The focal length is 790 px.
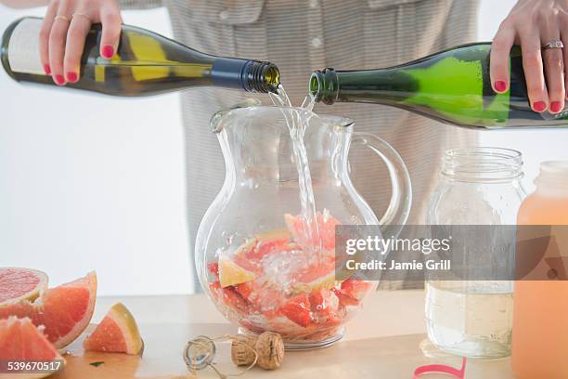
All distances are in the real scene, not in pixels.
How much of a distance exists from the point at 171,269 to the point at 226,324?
1415 mm

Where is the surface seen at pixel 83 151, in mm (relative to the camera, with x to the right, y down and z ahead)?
(-620, -116, 2424)

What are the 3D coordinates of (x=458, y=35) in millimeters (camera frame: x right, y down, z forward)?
(322, -284, 1453)

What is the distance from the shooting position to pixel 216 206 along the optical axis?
3.29 ft

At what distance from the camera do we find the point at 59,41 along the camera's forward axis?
1118mm

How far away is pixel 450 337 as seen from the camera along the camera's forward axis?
0.97 metres

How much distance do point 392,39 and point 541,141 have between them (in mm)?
1027

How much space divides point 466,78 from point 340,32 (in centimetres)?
38

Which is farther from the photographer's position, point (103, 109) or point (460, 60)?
point (103, 109)

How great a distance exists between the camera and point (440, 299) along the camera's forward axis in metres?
0.98

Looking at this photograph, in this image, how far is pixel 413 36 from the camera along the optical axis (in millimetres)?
1421

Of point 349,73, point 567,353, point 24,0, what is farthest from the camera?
point 24,0

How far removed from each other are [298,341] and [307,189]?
0.19m

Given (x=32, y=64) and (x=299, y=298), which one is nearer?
(x=299, y=298)

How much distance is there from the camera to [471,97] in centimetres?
109

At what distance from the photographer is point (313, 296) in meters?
0.93

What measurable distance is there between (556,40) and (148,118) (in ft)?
5.11

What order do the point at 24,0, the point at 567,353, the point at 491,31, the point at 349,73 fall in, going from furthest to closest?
the point at 491,31
the point at 24,0
the point at 349,73
the point at 567,353

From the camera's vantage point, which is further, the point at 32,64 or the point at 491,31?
the point at 491,31

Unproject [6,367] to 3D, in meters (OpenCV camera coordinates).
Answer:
(-0.31, 0.20, 0.89)

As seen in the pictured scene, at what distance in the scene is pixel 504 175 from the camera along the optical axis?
3.14 ft

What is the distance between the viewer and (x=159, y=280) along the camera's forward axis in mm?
2459

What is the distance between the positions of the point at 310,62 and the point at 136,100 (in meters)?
1.06
